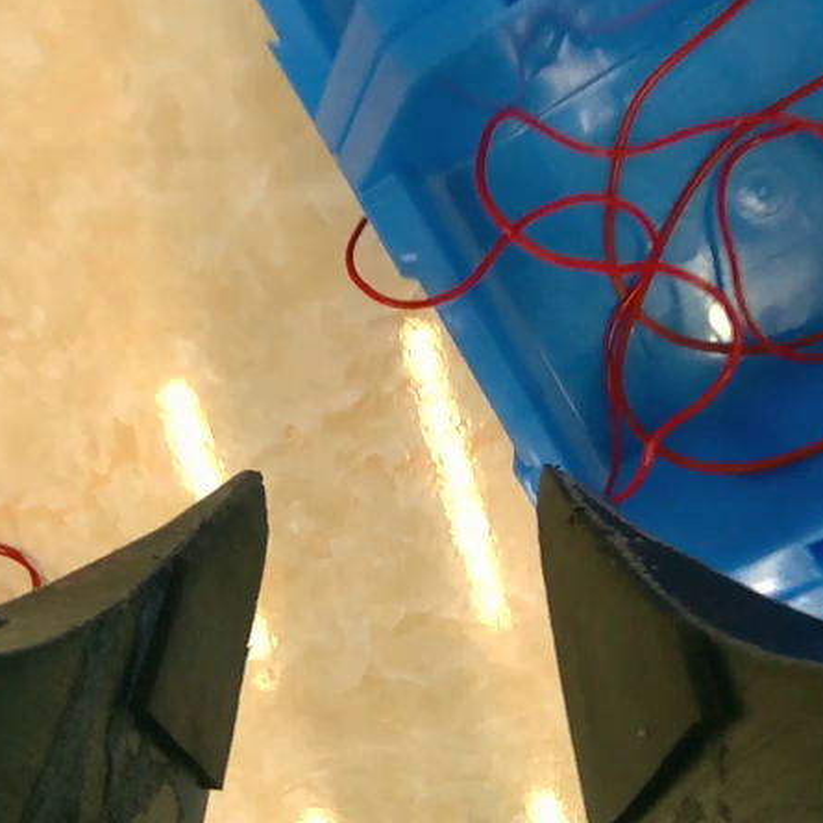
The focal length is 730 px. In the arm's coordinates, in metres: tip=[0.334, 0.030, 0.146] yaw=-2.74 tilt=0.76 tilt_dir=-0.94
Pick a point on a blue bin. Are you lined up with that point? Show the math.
Blue bin: pixel (411, 37)
Where the gripper would land, going straight down: (481, 390)
Gap right in the picture ≈ -0.003 m
Gap up in the picture ≈ 0.095 m
Picture right, in the arm's axes = (cos(yaw), sin(yaw)) = (cos(-2.74), sin(-2.74)) = (-0.920, -0.391)
Picture up, in the arm's axes = (-sin(yaw), cos(yaw)) = (0.391, -0.920)
Move = gap right × picture right + gap up × picture up = -0.003 × (-0.920, -0.391) + 0.095 × (0.391, -0.920) = (0.040, -0.086) m
Target = tip + move = (0.334, 0.030) + (0.040, -0.086) = (0.374, -0.056) m
Distance to move = √(0.040² + (-0.086)²) = 0.095 m
Lined up (within 0.02 m)? 0.095 ≥ 0.02, so no
